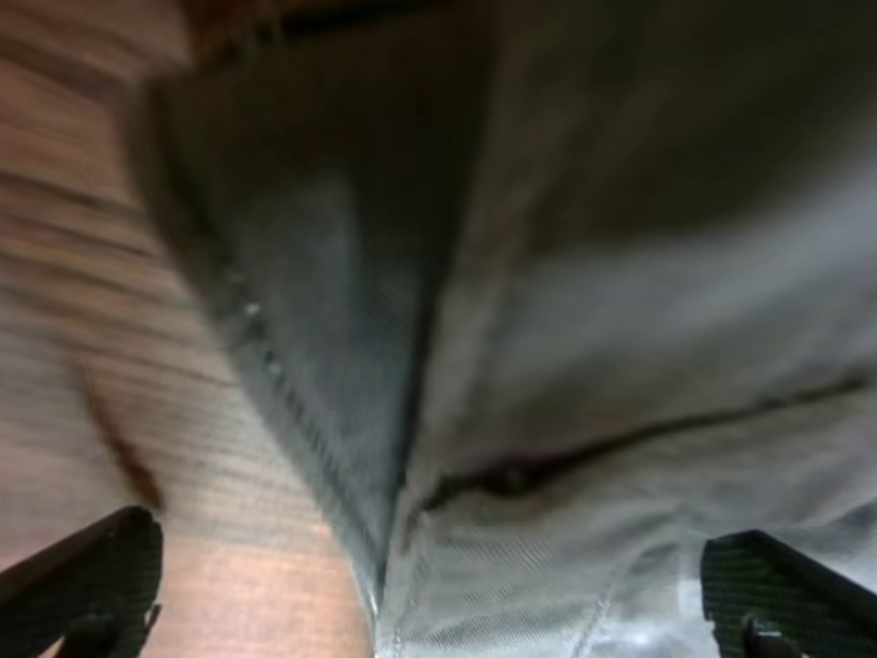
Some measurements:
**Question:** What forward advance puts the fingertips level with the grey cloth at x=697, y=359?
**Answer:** Close to 0.2in.

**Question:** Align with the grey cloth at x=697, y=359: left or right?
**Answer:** Right, no doubt.

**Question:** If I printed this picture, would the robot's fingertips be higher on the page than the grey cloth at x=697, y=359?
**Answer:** No.

